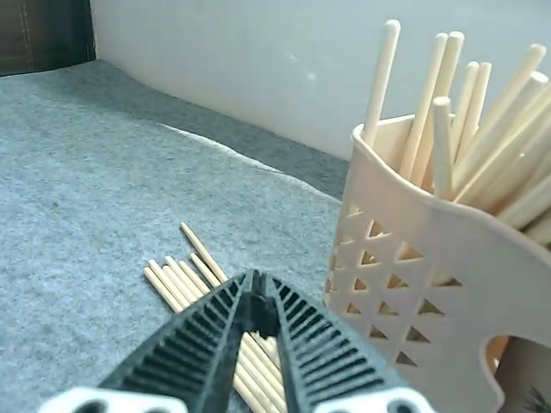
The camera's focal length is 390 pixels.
- please estimate depth for the grey worktop @ x=77, y=172
- 39.2 centimeters
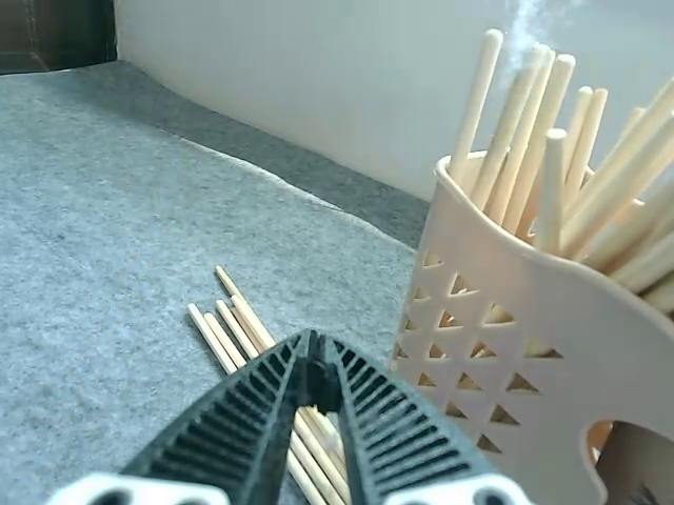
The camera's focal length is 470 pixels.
- please estimate depth for the loose chopsticks @ x=237, y=325
- 29.6 centimeters
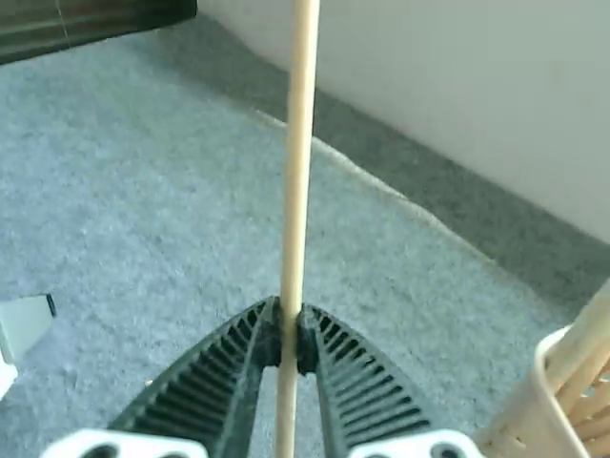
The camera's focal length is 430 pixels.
- please estimate depth for pixel x=321, y=339
- 10.8 centimeters
